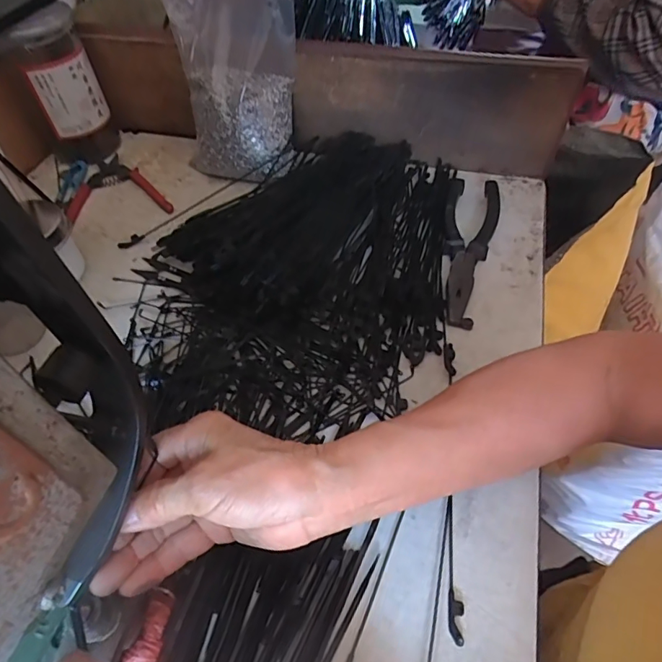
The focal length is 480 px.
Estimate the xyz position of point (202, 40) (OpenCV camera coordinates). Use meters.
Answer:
(-0.136, -0.308, 0.507)

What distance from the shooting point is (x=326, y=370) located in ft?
1.246

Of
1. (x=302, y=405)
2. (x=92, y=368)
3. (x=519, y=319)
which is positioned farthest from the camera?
(x=519, y=319)

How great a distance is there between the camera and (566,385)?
0.933 feet

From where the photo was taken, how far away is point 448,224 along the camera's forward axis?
46.7 centimetres

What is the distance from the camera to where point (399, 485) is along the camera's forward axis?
0.255m

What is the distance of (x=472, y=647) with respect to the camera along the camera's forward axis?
267 millimetres

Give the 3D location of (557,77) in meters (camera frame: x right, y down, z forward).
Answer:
(0.217, -0.243, 0.459)

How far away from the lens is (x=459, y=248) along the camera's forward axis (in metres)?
0.444

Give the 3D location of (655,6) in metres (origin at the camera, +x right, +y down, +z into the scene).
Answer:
(0.381, -0.380, 0.562)

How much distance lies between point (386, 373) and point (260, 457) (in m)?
0.165

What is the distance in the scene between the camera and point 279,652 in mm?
269

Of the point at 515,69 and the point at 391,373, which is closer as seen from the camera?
the point at 391,373

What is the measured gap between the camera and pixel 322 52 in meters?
0.499

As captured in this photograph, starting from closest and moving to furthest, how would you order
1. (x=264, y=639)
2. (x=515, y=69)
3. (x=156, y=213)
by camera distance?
(x=264, y=639) < (x=515, y=69) < (x=156, y=213)

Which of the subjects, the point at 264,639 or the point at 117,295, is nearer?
the point at 264,639

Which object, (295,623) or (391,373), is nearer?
(295,623)

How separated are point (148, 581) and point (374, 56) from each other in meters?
0.492

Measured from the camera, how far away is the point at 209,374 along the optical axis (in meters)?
0.383

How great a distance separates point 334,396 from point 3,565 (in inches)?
9.86

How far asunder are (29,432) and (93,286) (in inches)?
13.77

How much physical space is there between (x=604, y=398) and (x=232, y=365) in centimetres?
26.2

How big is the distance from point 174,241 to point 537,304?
33.4 centimetres
